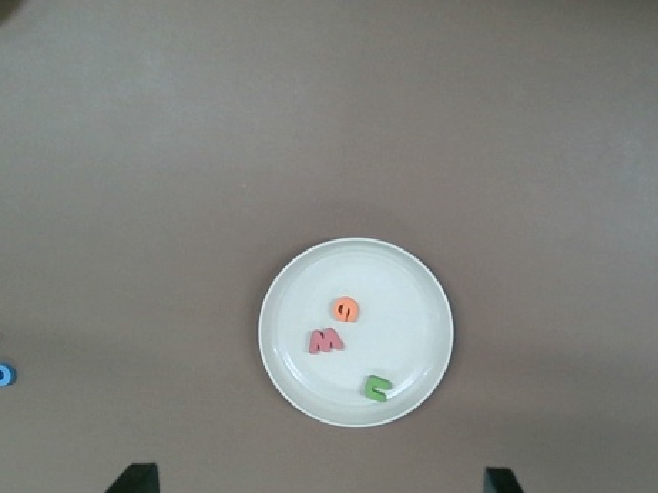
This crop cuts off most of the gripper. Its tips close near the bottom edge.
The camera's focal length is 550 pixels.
How far forward must the end effector still travel before its fingertips draw level with the beige plate at pixel [289, 308]? (in metres)
=> 0.414
The beige plate at pixel [289, 308], left of the hand or right of it?
=> left
